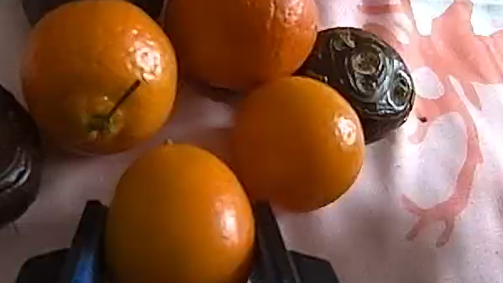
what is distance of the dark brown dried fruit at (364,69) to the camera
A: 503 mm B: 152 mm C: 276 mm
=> B: 152 mm
